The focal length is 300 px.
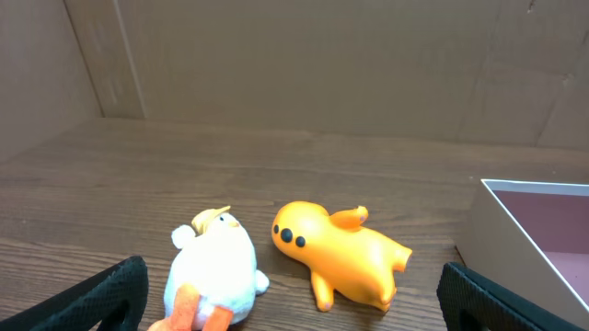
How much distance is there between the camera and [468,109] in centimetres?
56.0

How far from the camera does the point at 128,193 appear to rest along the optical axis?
42.7 centimetres

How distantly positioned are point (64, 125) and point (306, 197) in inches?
21.22

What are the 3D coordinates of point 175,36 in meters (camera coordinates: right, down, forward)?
(-0.230, -0.249, 0.567)

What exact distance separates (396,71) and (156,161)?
0.452m

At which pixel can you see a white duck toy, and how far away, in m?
(216, 270), 0.231 m

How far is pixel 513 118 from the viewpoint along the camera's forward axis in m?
0.556

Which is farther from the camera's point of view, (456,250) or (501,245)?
(456,250)

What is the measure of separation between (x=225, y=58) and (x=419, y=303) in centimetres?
51.7

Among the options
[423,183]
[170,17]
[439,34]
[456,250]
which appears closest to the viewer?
[456,250]

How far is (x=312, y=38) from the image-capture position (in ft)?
1.755

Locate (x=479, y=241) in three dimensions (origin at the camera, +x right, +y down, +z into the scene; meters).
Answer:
(0.183, 0.075, 0.296)

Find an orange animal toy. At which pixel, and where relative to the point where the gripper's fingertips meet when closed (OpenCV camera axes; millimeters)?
(345, 253), offset (45, 43, 168)

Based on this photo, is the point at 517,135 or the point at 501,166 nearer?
the point at 501,166

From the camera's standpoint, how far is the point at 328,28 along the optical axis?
52.2 cm

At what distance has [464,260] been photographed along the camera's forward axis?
32.4cm

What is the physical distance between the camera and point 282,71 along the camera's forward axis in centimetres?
57.3

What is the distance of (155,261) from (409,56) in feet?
1.657

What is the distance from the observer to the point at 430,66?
1.741ft
